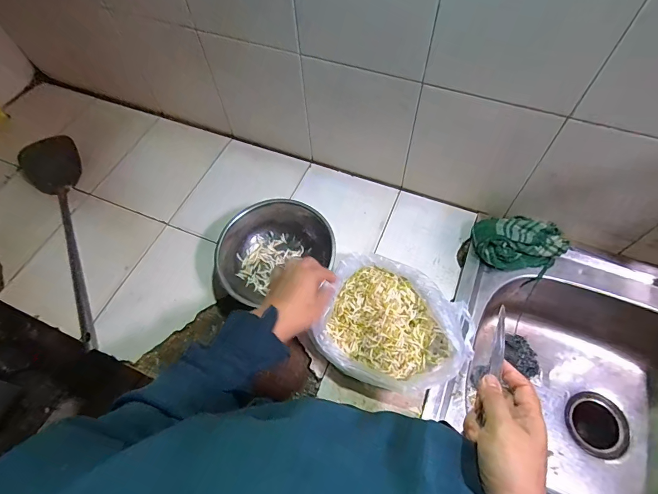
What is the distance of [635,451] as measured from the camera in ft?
2.073

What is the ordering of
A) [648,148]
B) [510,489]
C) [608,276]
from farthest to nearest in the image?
[608,276] > [648,148] > [510,489]

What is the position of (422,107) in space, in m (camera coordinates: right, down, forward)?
(0.147, -0.221, 0.572)

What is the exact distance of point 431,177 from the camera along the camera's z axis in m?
0.645

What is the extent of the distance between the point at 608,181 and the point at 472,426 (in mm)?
424

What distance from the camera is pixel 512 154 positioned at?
0.571 meters

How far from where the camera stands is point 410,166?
639 millimetres

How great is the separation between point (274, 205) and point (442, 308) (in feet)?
1.095

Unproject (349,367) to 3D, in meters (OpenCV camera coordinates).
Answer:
(0.029, 0.173, 0.518)

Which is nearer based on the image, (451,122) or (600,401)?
(451,122)

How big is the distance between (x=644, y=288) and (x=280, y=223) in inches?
25.22

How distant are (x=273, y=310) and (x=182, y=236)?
0.311 meters

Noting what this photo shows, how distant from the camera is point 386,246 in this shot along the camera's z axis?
0.664m

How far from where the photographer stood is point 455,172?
0.627 metres

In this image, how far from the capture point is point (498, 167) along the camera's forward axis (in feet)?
1.953

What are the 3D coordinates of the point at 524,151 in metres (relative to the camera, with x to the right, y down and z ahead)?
(0.303, -0.147, 0.560)

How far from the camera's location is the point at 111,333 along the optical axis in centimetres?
59.4

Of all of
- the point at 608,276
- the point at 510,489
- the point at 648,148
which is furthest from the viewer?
the point at 608,276

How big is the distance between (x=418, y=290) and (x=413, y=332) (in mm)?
66

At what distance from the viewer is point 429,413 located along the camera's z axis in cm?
53.2

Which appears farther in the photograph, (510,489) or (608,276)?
(608,276)

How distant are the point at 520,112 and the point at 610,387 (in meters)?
0.544

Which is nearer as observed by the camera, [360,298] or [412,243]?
[360,298]
